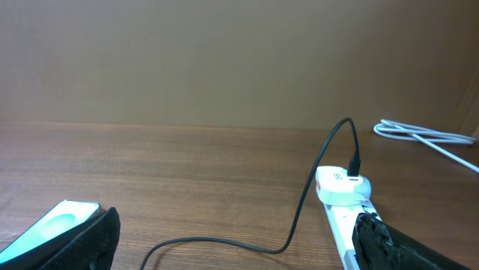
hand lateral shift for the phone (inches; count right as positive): -9.5
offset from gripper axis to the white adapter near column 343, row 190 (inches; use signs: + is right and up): [5.6, -5.3]
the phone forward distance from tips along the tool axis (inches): 7.7
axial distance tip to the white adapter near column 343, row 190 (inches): 7.8
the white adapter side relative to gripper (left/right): right
